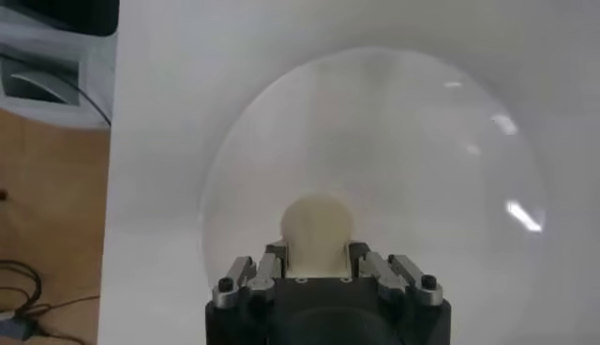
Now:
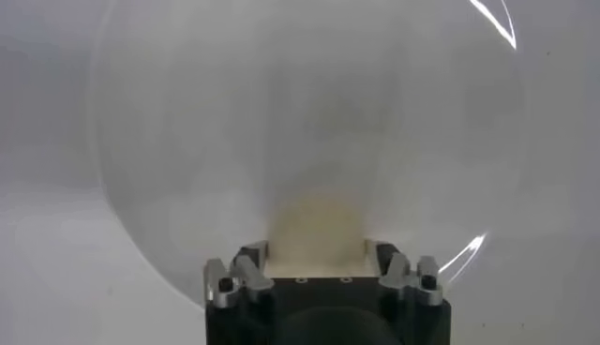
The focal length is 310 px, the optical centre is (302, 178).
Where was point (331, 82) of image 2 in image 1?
[380, 196]
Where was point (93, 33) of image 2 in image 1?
[206, 151]
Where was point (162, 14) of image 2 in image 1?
[260, 144]
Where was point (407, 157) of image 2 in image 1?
[437, 258]
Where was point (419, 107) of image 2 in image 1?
[450, 219]
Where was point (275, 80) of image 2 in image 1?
[337, 193]
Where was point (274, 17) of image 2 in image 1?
[341, 146]
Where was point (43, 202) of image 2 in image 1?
[154, 272]
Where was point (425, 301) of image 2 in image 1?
on the gripper
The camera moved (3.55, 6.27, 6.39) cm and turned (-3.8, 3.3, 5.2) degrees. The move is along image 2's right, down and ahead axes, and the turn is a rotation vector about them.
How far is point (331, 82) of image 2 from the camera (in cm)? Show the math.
In image 1: (380, 196)
Lens distortion: small
Without the rotation = (380, 196) rotated by (3.8, -3.3, -5.2) degrees = (362, 169)
Disparity in y = 169 - 82 = 87 px
Pixels from centre = 169 - 178 = -9 px
Depth = (focal length × move down - pixels from centre × move ahead) / disparity = (310 × 6.27 - (-9) × 6.39) / 87 = (1943.7 - (-57.51)) / 87 = 2001.21 / 87 = 23.0 cm
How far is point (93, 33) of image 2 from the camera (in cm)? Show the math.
In image 1: (206, 151)
Lens distortion: small
Without the rotation = (206, 151) rotated by (3.8, -3.3, -5.2) degrees = (182, 139)
Disparity in y = 139 - 33 = 106 px
Pixels from centre = 139 - 178 = -39 px
Depth = (focal length × move down - pixels from centre × move ahead) / disparity = (310 × 6.27 - (-39) × 6.39) / 106 = (1943.7 - (-249.21)) / 106 = 2192.91 / 106 = 20.7 cm
